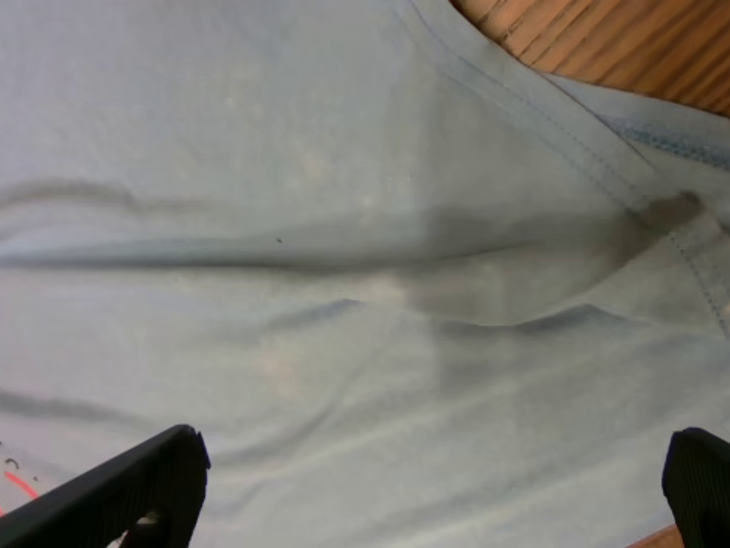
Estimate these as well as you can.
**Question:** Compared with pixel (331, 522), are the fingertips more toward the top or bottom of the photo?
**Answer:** top

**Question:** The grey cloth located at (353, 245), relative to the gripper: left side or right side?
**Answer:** left

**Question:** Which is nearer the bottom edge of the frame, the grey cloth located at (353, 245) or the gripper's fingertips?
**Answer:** the gripper's fingertips

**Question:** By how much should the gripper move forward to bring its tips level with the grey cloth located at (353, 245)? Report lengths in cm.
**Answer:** 11 cm

